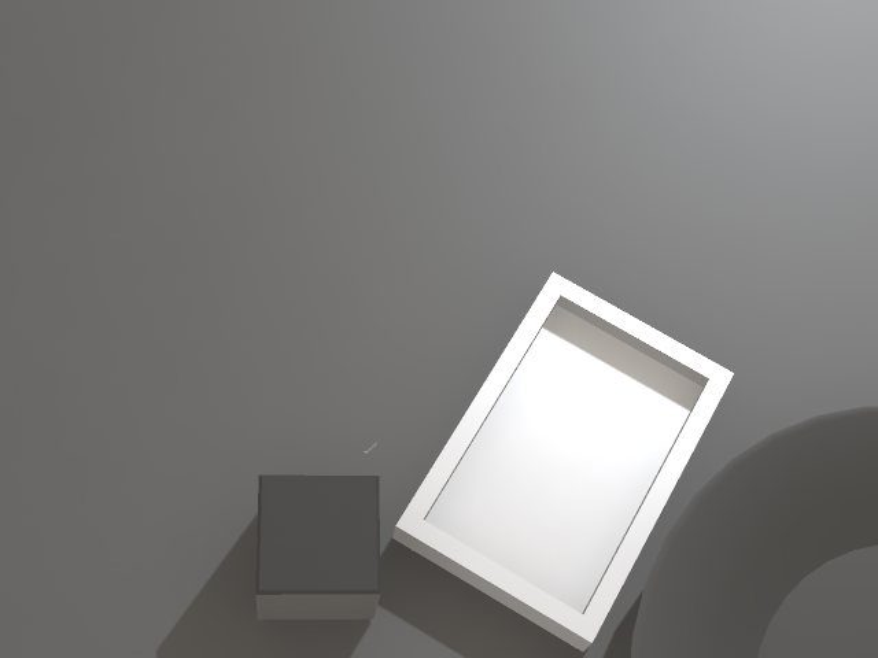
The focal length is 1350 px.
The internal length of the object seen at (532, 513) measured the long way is 10cm.
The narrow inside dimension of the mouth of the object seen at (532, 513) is 6cm.
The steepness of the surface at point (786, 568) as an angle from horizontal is 21°.
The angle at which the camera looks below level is 65°.
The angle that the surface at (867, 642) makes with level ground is 0°.
